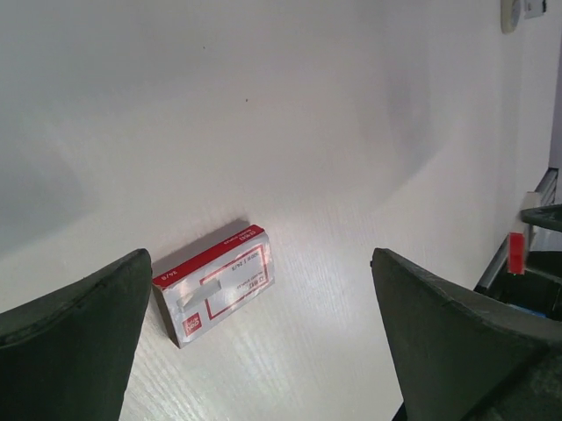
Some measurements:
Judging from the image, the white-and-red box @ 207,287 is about 6.8 centimetres long.
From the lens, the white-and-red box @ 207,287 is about 19.6 centimetres away.
